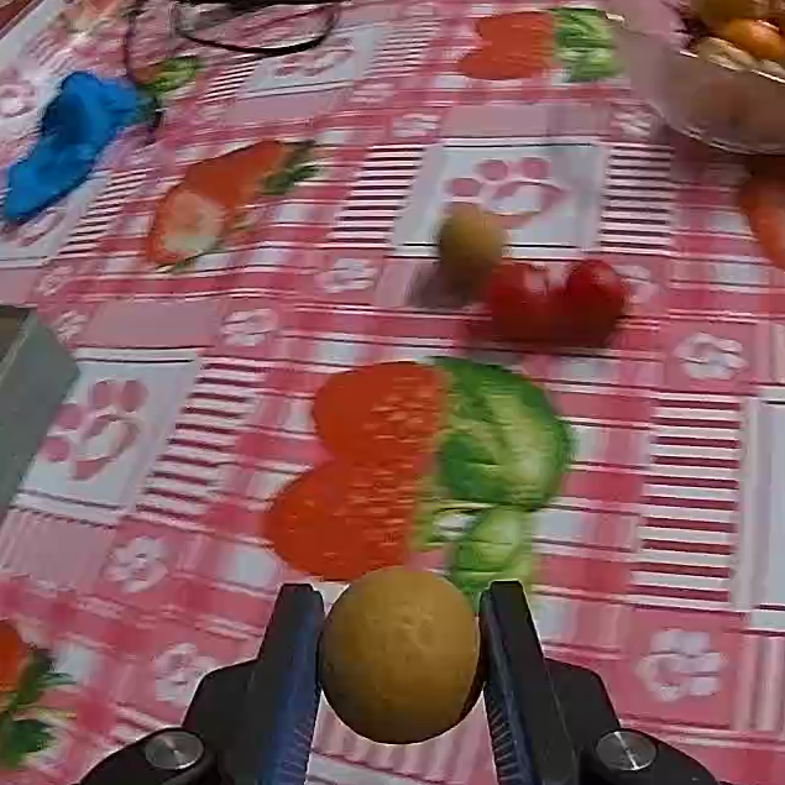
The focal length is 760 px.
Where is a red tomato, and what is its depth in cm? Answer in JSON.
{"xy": [595, 292], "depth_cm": 21.8}
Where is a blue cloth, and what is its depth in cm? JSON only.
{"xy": [87, 108], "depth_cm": 37.8}
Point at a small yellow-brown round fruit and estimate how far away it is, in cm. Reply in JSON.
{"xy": [396, 654], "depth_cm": 9.8}
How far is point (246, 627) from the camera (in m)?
0.201
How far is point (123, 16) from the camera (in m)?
0.532
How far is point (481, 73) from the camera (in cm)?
33.7
